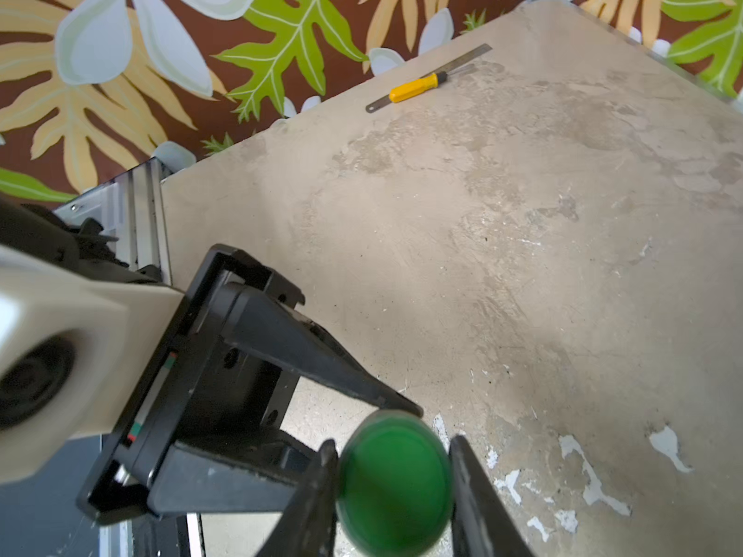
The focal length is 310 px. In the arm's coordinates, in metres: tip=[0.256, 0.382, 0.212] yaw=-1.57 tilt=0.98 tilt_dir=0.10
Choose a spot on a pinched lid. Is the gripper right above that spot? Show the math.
Pinched lid: pixel (394, 482)
Spot straight below the gripper: (391, 456)
Gap right in the picture ≈ 0.002 m
Gap up in the picture ≈ -0.006 m
Picture right, in the arm's axes = (cos(yaw), sin(yaw)) = (cos(-1.57), sin(-1.57)) = (0.001, -1.000)
Picture up, in the arm's axes = (-sin(yaw), cos(yaw)) = (1.000, 0.001)
Move = gap right * picture right + gap up * picture up = 0.002 * (0.001, -1.000) + (-0.006) * (1.000, 0.001) = (-0.006, -0.002) m
New position = tip + move = (0.256, 0.382) + (-0.006, -0.002) = (0.250, 0.380) m
Distance to move = sqrt((-0.006)^2 + (-0.002)^2) = 0.006 m
Lined up (within 0.02 m)? 0.006 < 0.02, so yes
